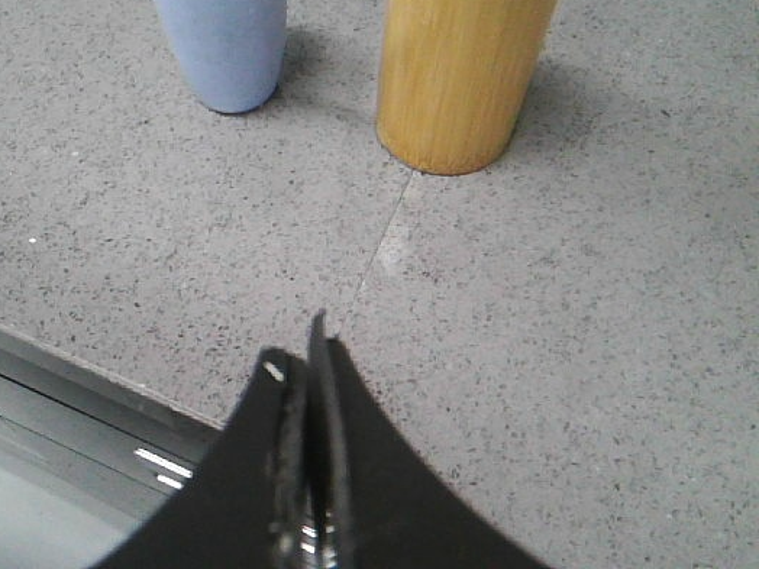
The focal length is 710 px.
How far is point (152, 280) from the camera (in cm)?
37.9
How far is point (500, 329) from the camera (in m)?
0.35
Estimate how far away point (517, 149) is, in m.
0.42
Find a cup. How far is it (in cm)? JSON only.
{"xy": [223, 25], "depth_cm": 37.1}
